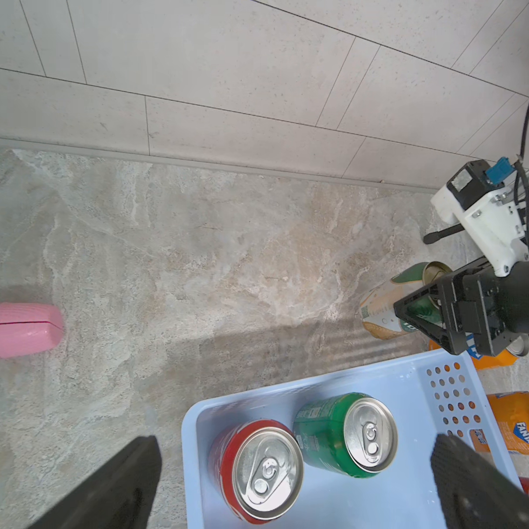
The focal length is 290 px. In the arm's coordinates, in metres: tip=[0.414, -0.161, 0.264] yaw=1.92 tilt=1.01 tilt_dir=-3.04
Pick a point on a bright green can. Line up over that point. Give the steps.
Bright green can: at (346, 432)
Where the gripper would land: (222, 446)
Offset right in the image: about 0.096 m
Offset up in the image: about 0.009 m
Image right, in the arm's axes = (cos(yaw), sin(yaw)) = (cos(1.92), sin(1.92)) = (-0.342, 0.940)
Image up, in the arm's axes = (-sin(yaw), cos(yaw)) = (-0.940, -0.342)
Move = offset right * image right + offset up * image up = 0.096 * (-0.342, 0.940) + 0.009 * (-0.940, -0.342) = (-0.041, 0.087) m
Target = tip + move = (0.414, -0.161) + (-0.041, 0.087) = (0.373, -0.074) m
Distance to move = sqrt((-0.041)^2 + 0.087^2) = 0.096 m
Already lined up (within 0.02 m)? 0.096 >= 0.02, so no
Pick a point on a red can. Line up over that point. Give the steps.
Red can: at (255, 452)
Where the gripper would land: (222, 446)
Offset right in the image: about 0.021 m
Offset up in the image: about -0.004 m
Image right, in the arm's axes = (cos(yaw), sin(yaw)) = (cos(1.92), sin(1.92)) = (-0.342, 0.940)
Image up, in the arm's axes = (-sin(yaw), cos(yaw)) = (-0.940, -0.342)
Move = offset right * image right + offset up * image up = 0.021 * (-0.342, 0.940) + (-0.004) * (-0.940, -0.342) = (-0.003, 0.021) m
Target = tip + move = (0.414, -0.161) + (-0.003, 0.021) = (0.411, -0.140) m
Distance to move = sqrt((-0.003)^2 + 0.021^2) = 0.021 m
Already lined up (within 0.02 m)? 0.021 >= 0.02, so no
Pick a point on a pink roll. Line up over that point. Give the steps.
Pink roll: at (5, 329)
Where the gripper would land: (222, 446)
Offset right in the image: about -0.178 m
Offset up in the image: about 0.080 m
Image right, in the arm's axes = (cos(yaw), sin(yaw)) = (cos(1.92), sin(1.92)) = (-0.342, 0.940)
Image up, in the arm's axes = (-sin(yaw), cos(yaw)) = (-0.940, -0.342)
Move = offset right * image right + offset up * image up = -0.178 * (-0.342, 0.940) + 0.080 * (-0.940, -0.342) = (-0.014, -0.195) m
Target = tip + move = (0.414, -0.161) + (-0.014, -0.195) = (0.400, -0.356) m
Distance to move = sqrt((-0.014)^2 + (-0.195)^2) = 0.196 m
Already lined up (within 0.02 m)? 0.196 >= 0.02, so no
